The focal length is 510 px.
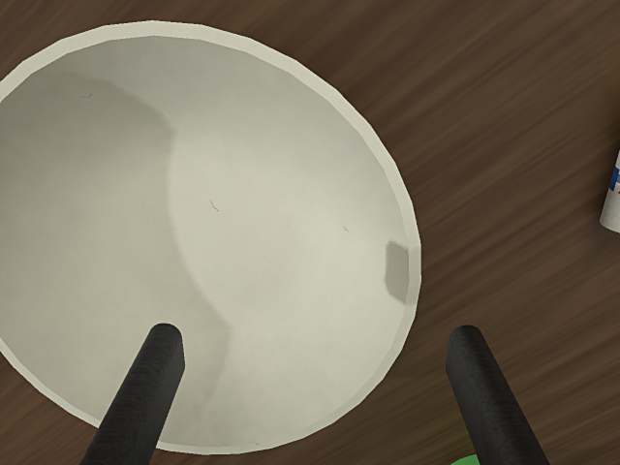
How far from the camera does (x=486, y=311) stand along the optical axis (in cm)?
16.6

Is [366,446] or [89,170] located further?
[366,446]

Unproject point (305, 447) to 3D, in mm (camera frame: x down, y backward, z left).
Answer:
(81, -193, 2)

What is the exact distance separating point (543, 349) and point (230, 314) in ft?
0.342

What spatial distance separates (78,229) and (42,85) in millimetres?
49

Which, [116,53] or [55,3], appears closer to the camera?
[116,53]

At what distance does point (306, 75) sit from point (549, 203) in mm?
85

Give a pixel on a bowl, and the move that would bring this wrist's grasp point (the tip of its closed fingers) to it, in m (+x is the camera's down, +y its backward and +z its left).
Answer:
[200,232], offset (-0.027, -0.038, 0.035)

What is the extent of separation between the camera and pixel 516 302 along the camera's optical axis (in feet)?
0.538

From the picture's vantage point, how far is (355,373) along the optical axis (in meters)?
0.147

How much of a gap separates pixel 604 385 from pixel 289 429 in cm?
10.8

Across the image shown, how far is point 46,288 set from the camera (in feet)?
0.506

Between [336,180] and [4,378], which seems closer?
[336,180]

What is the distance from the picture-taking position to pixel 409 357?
0.573ft

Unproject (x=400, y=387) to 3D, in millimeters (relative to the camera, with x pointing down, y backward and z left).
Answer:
(54, -180, -32)

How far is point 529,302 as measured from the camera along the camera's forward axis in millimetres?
164

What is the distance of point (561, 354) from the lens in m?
0.170

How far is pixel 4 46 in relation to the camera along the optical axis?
0.471ft
